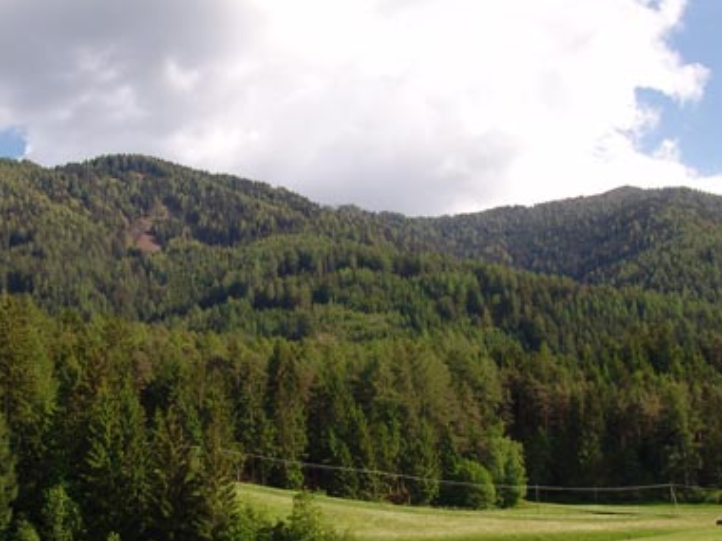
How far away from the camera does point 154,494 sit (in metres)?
76.2

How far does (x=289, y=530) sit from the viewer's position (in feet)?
246

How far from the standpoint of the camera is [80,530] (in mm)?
75227

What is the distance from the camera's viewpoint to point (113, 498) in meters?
77.2

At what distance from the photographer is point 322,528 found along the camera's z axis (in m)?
75.6

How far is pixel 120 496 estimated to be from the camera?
253 feet

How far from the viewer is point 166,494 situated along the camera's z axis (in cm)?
7594

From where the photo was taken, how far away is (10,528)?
2924 inches

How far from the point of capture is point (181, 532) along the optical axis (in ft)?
245
